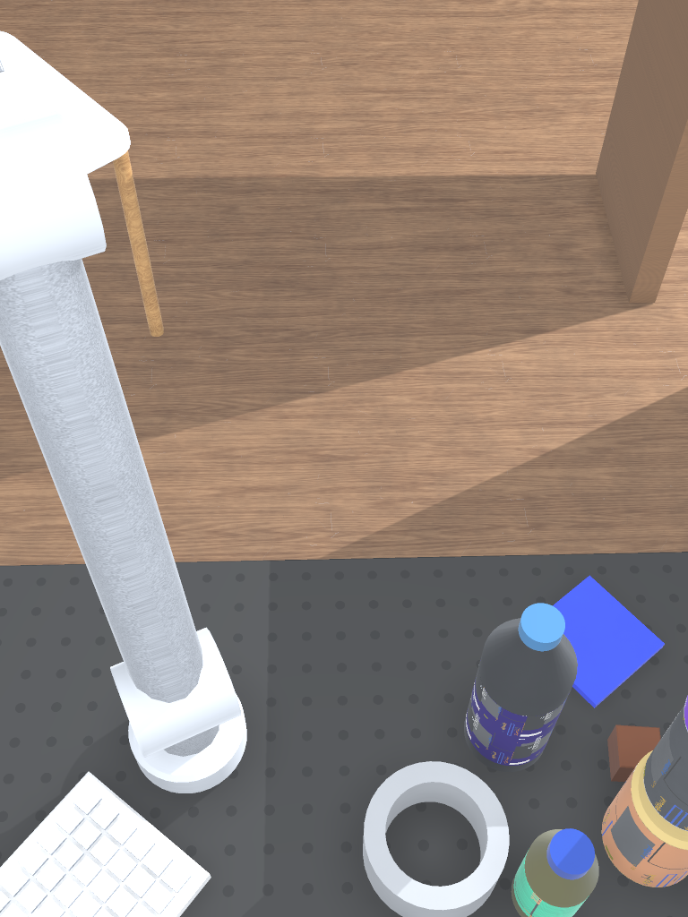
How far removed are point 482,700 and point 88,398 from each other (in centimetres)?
38.5

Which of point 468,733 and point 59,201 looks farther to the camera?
point 468,733

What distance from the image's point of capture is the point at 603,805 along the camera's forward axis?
2.725ft

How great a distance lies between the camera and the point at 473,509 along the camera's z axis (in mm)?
1796

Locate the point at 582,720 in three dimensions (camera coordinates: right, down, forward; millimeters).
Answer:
(201, 220, 872)

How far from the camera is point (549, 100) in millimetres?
2477

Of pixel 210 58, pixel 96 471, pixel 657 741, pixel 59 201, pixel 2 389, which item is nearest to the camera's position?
pixel 59 201

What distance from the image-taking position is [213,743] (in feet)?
2.702

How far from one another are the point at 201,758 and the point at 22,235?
0.473 metres

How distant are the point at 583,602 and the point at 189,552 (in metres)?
0.945

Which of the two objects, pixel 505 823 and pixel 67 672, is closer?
pixel 505 823

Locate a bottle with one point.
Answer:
(520, 689)

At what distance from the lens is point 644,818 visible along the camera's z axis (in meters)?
0.718

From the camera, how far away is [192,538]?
5.777 ft

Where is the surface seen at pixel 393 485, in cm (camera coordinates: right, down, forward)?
(8.7, 4.8, 182.5)

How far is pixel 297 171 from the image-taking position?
7.618 ft

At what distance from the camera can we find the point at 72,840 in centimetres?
80.0

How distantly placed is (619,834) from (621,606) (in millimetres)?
220
